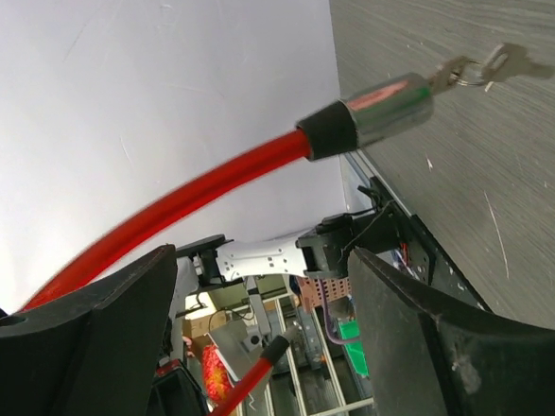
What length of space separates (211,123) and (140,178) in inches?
7.82

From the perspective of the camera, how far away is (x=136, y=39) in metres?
0.628

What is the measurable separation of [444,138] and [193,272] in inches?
18.99

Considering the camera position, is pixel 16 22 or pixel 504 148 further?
pixel 16 22

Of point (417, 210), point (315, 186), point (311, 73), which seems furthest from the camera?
point (315, 186)

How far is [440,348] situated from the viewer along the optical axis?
0.236ft

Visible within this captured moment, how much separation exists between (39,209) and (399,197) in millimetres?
737

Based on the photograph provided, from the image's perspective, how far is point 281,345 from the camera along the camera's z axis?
13.04 inches

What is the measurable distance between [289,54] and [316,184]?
314 mm

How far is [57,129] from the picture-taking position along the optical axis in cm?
69.4

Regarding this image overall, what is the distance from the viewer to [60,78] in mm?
643

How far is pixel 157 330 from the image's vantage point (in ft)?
0.399

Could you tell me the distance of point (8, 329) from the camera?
6.1cm

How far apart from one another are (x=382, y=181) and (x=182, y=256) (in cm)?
37.7

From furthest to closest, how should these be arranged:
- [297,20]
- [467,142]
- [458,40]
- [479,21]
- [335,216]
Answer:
[297,20] → [335,216] → [467,142] → [458,40] → [479,21]

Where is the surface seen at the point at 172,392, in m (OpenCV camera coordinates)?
(-0.088, 0.154, 0.306)

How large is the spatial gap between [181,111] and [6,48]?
11.80 inches

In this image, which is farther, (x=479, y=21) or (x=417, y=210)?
(x=417, y=210)

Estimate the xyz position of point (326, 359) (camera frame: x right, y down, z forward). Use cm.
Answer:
(53.4, 165.1, 404.6)

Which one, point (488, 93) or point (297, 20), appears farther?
point (297, 20)

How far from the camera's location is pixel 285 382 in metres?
4.038

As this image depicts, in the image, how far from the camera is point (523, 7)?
229 mm

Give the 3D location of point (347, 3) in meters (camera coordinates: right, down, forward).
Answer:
(0.098, -0.286, 0.518)
